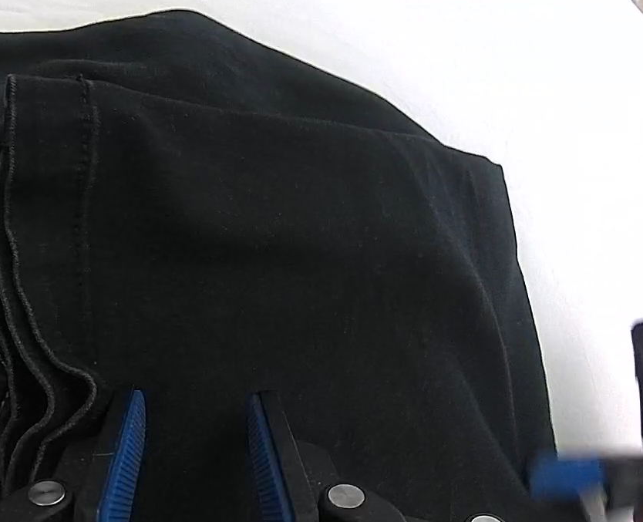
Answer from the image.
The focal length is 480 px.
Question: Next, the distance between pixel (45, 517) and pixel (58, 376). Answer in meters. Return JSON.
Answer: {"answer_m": 0.044}

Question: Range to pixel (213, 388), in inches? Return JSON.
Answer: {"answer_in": 4.5}

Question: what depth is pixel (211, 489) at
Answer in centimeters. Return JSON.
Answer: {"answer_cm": 10.4}

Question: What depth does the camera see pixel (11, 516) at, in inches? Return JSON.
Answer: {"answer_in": 2.0}

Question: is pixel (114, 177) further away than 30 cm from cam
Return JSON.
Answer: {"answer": false}

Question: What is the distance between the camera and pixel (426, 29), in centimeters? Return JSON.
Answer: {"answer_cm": 34.6}

